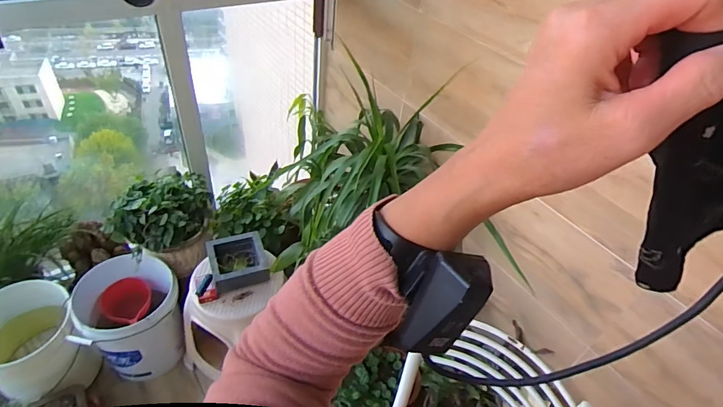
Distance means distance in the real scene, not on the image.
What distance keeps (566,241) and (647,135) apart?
0.993 metres

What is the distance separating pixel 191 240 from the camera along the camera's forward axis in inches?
56.03

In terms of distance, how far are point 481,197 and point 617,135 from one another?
7.0cm

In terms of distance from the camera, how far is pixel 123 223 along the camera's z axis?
1.341 m

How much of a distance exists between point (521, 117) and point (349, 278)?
144mm

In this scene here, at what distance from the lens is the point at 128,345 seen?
1285 mm

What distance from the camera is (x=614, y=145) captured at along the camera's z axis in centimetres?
18.5

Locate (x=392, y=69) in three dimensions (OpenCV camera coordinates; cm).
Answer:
(10.2, -44.2, 138.0)

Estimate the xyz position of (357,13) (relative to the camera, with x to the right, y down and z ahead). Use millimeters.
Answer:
(-13, -641, 1420)

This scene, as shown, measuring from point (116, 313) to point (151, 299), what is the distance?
12.4cm

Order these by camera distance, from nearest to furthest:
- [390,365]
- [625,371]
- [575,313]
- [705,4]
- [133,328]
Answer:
[705,4], [625,371], [575,313], [133,328], [390,365]

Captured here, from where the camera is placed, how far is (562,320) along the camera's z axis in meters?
1.156

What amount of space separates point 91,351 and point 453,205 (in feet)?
4.900

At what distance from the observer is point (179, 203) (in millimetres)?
1416

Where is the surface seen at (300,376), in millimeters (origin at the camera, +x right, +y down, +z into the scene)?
(-44, 124, 302)

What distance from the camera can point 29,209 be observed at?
142.4 centimetres

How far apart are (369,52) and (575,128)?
4.479 ft

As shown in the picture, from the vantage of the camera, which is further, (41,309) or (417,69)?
(41,309)

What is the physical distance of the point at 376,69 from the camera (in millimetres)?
1452

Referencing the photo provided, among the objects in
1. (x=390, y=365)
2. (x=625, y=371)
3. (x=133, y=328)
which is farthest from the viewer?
(x=390, y=365)

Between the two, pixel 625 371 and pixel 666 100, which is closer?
pixel 666 100

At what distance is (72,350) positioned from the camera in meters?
1.286
